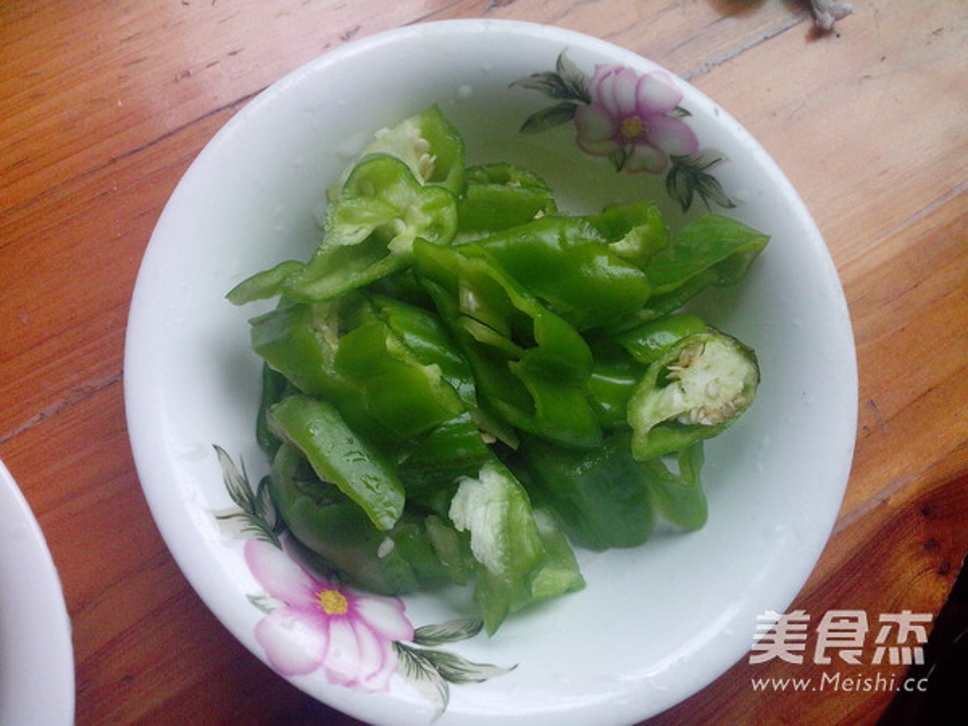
The physical length of the sliced green pepper at column 512, row 344 comes to roughly 60 millimetres.
The scene depth at the sliced green pepper at column 512, row 344 is 305 millimetres.
